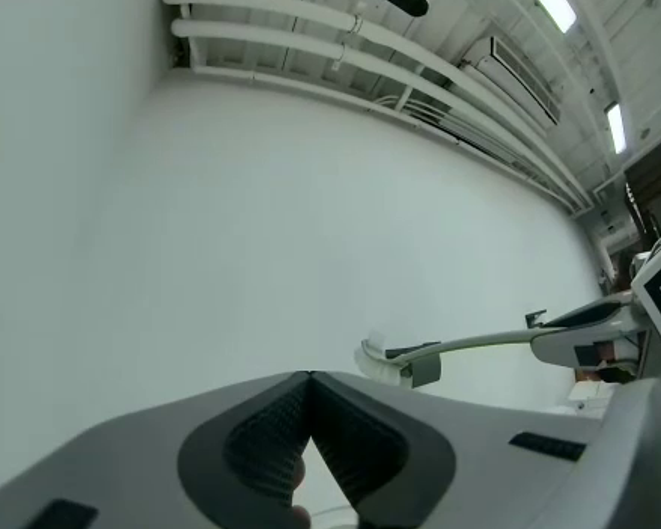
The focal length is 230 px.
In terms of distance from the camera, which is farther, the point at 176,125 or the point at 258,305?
the point at 176,125

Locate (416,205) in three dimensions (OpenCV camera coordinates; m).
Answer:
(0.451, -0.306, 1.137)

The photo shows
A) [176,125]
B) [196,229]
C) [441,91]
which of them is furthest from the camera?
[441,91]

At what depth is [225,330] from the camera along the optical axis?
23.54 inches

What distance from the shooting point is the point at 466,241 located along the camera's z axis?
3.896 feet

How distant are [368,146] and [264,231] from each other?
2.760 ft

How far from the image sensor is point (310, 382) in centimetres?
10.0

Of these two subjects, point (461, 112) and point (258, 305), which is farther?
point (461, 112)

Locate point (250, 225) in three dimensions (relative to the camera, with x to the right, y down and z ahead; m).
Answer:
(-0.277, -0.137, 0.753)

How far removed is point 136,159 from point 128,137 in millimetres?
158

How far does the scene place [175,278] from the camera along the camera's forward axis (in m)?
0.59

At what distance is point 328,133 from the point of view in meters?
1.13

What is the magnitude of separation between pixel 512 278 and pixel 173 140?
6.557ft

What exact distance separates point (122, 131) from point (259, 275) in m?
0.87

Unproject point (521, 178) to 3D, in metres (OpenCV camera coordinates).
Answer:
(2.262, -0.990, 2.157)

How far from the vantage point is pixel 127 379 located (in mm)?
440

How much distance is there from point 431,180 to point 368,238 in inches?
29.11

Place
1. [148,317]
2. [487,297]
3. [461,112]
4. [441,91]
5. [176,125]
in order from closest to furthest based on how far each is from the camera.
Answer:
[148,317], [176,125], [487,297], [441,91], [461,112]

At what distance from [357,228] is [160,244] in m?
0.73

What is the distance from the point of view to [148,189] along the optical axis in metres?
0.65

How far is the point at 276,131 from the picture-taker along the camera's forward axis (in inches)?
39.00

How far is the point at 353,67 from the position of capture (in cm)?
135.8

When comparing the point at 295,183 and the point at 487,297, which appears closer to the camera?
the point at 295,183
